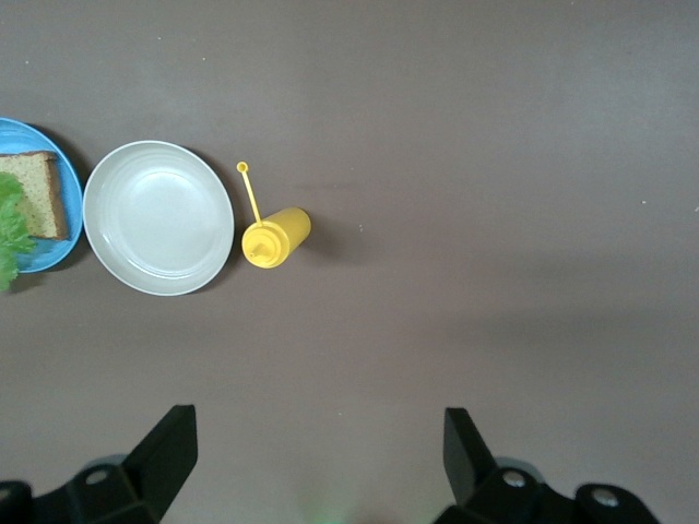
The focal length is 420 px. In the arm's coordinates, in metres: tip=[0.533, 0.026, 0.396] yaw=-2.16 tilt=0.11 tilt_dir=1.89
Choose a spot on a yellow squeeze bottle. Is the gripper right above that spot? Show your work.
Yellow squeeze bottle: pixel (275, 235)
Spot straight below the gripper: (361, 248)
Gap right in the picture ≈ -0.076 m
Gap up in the picture ≈ 0.038 m
Picture right, in the arm's axes = (cos(yaw), sin(yaw)) = (cos(-2.16), sin(-2.16)) = (-0.556, -0.831)
Picture up, in the arm's axes = (-sin(yaw), cos(yaw)) = (0.831, -0.556)
Move = gap right · picture right + gap up · picture up = -0.076 · (-0.556, -0.831) + 0.038 · (0.831, -0.556) = (0.074, 0.042) m
Target = tip + move = (0.533, 0.026) + (0.074, 0.042) = (0.607, 0.068) m
Distance to move = √(0.074² + 0.042²) = 0.085 m
Lined up (within 0.02 m)? 0.085 ≥ 0.02, so no
